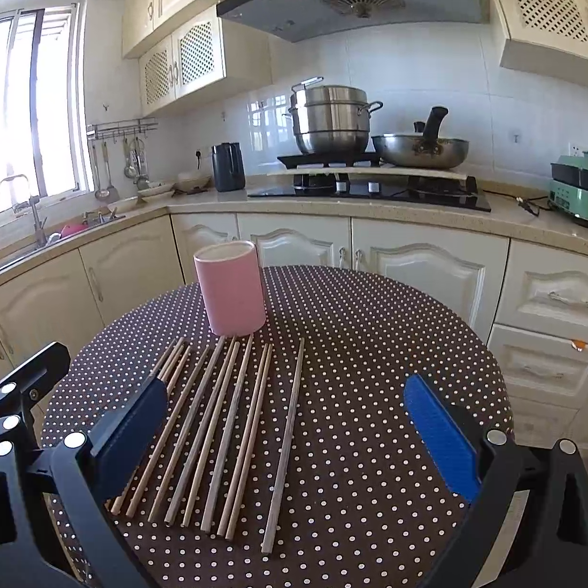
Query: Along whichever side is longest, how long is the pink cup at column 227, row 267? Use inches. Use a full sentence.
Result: End to end, the pink cup at column 227, row 267 spans about 5.2 inches.
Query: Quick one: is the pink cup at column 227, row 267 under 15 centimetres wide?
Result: Yes.
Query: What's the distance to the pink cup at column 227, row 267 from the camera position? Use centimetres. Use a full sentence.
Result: The pink cup at column 227, row 267 appears at a camera distance of 34.8 centimetres.
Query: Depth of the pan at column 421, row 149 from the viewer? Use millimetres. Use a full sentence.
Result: Measured from the camera, the pan at column 421, row 149 is 676 millimetres away.
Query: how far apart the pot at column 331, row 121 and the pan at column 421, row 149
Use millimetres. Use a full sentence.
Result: distance from the pot at column 331, row 121 to the pan at column 421, row 149 is roughly 319 millimetres
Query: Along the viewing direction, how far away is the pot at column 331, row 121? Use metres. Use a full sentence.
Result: The range from the camera to the pot at column 331, row 121 is 0.834 metres.
